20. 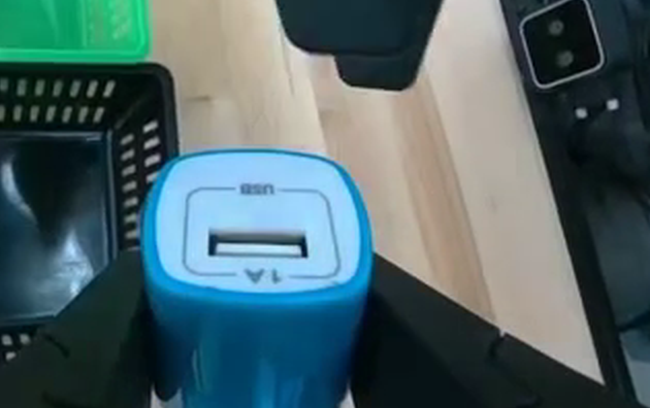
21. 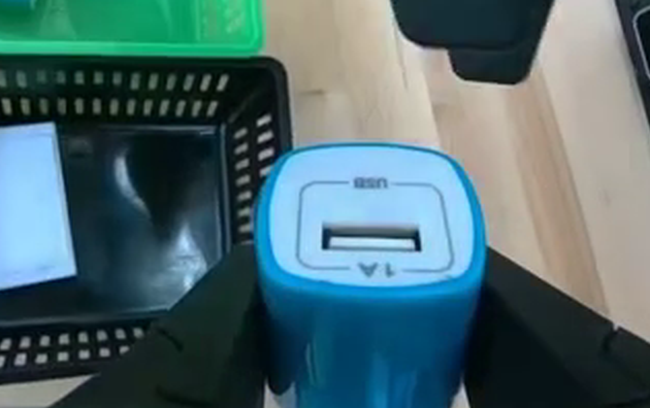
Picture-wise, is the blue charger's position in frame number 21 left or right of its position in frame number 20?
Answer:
right
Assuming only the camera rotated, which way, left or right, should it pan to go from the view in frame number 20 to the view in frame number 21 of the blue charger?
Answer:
left
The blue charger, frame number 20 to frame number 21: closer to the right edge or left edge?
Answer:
right edge
